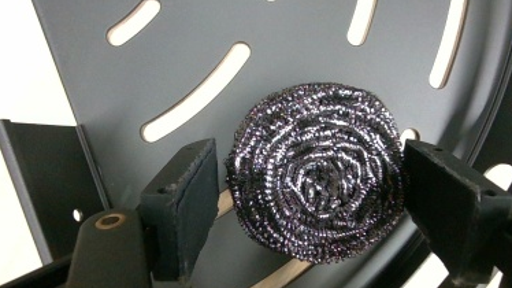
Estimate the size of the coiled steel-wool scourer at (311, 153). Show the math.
True size ~ 4.9 cm
Opposite edges: (298, 85), (333, 261)
Size in the image = sqrt((333 - 298)**2 + (261 - 85)**2) = 179 px
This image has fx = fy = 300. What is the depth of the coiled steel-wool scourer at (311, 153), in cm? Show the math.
Depth = focal length * true size / size in the image = 300 * 4.9 / 179 = 8.2 cm
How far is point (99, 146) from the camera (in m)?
0.120
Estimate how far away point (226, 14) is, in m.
0.123
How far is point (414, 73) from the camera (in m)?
0.129
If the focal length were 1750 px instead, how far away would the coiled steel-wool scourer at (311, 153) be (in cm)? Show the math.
Depth = focal length * true size / size in the image = 1750 * 4.9 / 179 = 47.9 cm
